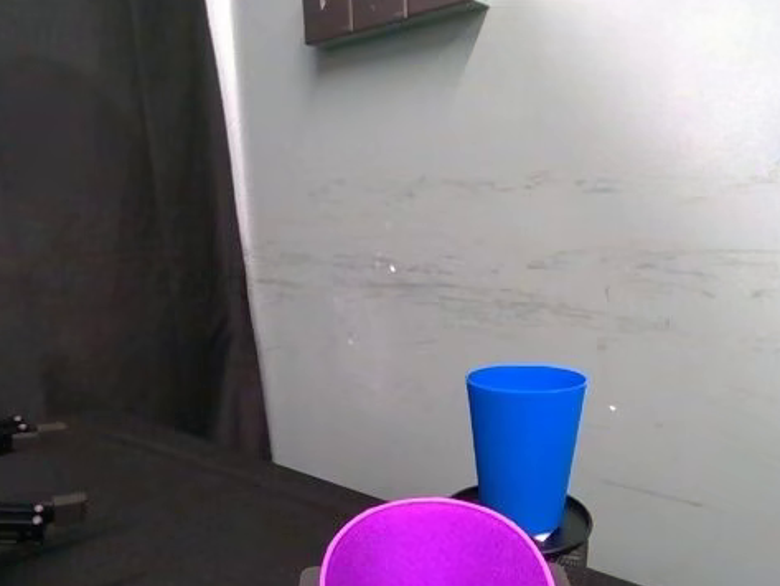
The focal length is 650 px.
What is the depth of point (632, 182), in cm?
66.1
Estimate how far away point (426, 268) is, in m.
0.861
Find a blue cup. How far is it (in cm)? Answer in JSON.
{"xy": [526, 406], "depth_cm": 31.8}
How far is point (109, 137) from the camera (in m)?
0.865
